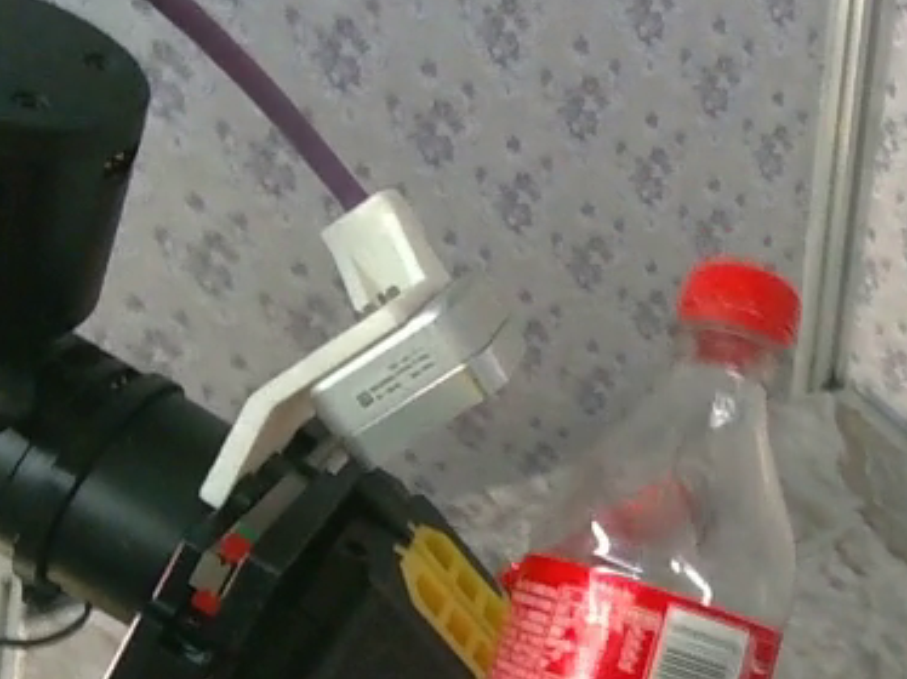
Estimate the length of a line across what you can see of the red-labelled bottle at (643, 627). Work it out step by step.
Actual size ~ 5.8 cm
Edges: (513, 595), (774, 659)
Size in the image = sqrt((774 - 513)**2 + (659 - 595)**2) = 269 px
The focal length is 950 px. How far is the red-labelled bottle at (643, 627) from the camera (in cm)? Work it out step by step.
Depth = focal length * actual size / size in the image = 950 * 5.8 / 269 = 20.5 cm
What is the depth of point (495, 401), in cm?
83.0
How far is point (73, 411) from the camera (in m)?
0.226
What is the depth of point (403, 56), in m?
0.654
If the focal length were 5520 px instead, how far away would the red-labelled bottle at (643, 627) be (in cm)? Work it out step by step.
Depth = focal length * actual size / size in the image = 5520 * 5.8 / 269 = 119.0 cm
